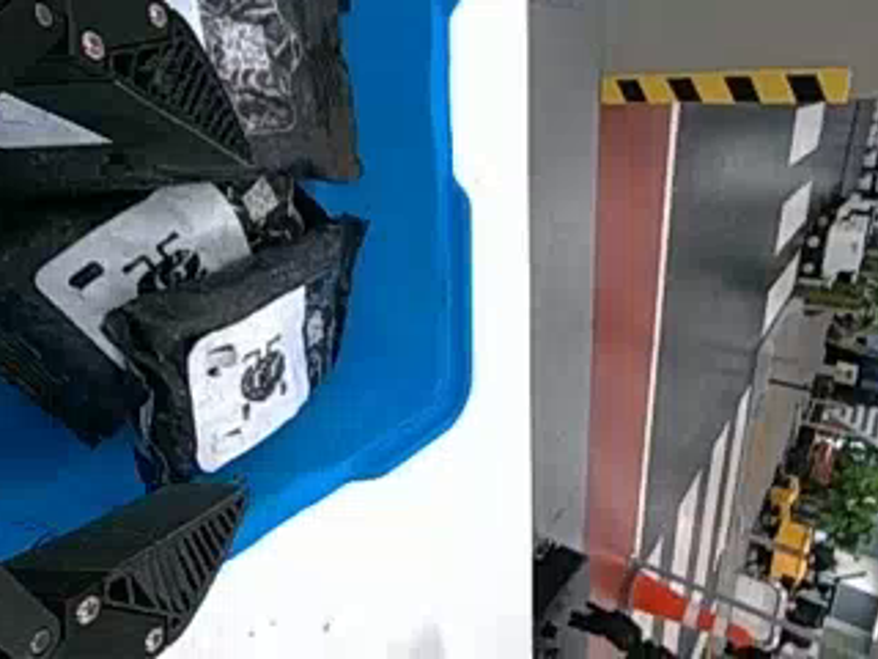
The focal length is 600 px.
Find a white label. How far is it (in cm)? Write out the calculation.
Location: (171, 240)
Edge pixels: (76, 322), (221, 193)
Apparent span = √((221 − 76)² + (322 − 193)²) = 194 px
True span ≈ 6.6 cm
Depth = focal length × true span ÷ apparent span = 600 × 6.6 ÷ 194 = 20.4 cm
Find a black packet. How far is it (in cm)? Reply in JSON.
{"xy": [231, 339], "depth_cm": 20.8}
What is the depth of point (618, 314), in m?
2.923
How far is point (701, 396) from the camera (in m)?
4.630
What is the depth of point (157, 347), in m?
0.187
